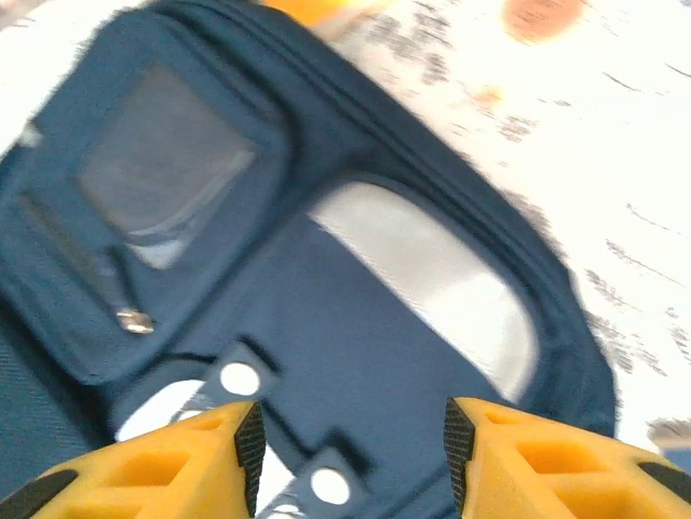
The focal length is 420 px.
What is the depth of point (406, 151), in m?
0.18
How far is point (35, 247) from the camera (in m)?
0.22
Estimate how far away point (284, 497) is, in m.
0.18
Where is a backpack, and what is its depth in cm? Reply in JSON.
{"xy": [233, 222], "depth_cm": 19.3}
